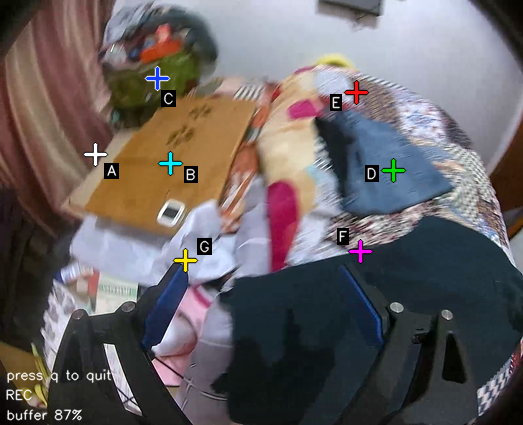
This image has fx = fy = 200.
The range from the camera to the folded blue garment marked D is 345 mm.
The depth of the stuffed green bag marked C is 893 mm.
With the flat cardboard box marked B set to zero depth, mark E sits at 123 mm.
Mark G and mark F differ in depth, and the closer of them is mark F.
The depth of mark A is 918 mm.
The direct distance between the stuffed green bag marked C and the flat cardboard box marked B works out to 958 mm.
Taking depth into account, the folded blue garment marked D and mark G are 415 mm apart.
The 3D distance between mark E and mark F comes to 563 mm.
